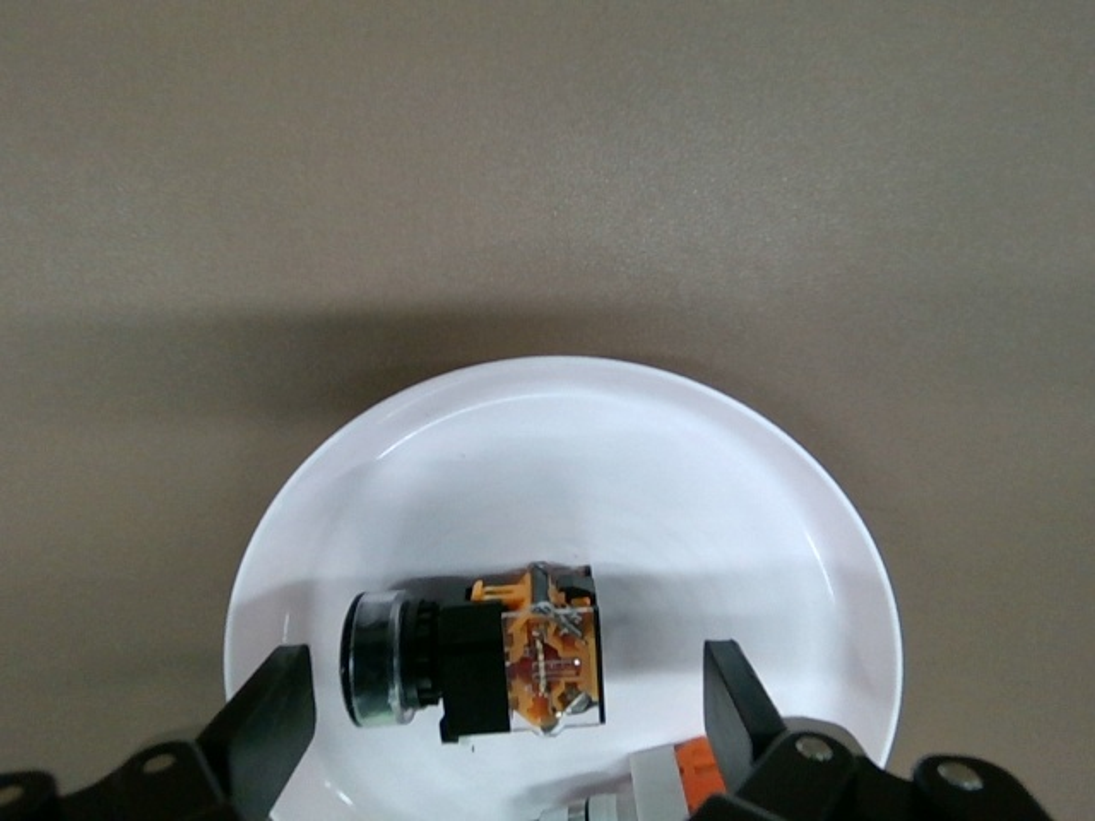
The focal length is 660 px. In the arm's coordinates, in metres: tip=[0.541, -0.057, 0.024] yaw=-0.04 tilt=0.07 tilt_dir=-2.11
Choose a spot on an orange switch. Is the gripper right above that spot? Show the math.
Orange switch: pixel (488, 661)
Going straight down, the gripper lands at: (508, 647)
Offset right in the image: about -0.005 m
Offset up in the image: about -0.003 m
Image right, in the arm's axes = (cos(yaw), sin(yaw)) = (cos(-0.04), sin(-0.04)) = (0.999, -0.040)
Image up, in the arm's axes = (-sin(yaw), cos(yaw)) = (0.040, 0.999)
Move = offset right * image right + offset up * image up = -0.005 * (0.999, -0.040) + (-0.003) * (0.040, 0.999) = (-0.005, -0.003) m
Target = tip + move = (0.541, -0.057) + (-0.005, -0.003) = (0.536, -0.060) m
Distance to move = sqrt((-0.005)^2 + (-0.003)^2) = 0.006 m
Lined up (within 0.02 m)? 0.006 < 0.02, so yes
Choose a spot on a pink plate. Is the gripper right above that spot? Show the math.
Pink plate: pixel (597, 462)
Going straight down, the gripper lands at: (508, 647)
Offset right in the image: about 0.023 m
Offset up in the image: about 0.041 m
Image right, in the arm's axes = (cos(yaw), sin(yaw)) = (cos(-0.04), sin(-0.04)) = (0.999, -0.040)
Image up, in the arm's axes = (-sin(yaw), cos(yaw)) = (0.040, 0.999)
Move = offset right * image right + offset up * image up = 0.023 * (0.999, -0.040) + 0.041 * (0.040, 0.999) = (0.025, 0.040) m
Target = tip + move = (0.541, -0.057) + (0.025, 0.040) = (0.566, -0.017) m
Distance to move = sqrt(0.025^2 + 0.040^2) = 0.047 m
Lined up (within 0.02 m)? 0.047 >= 0.02, so no
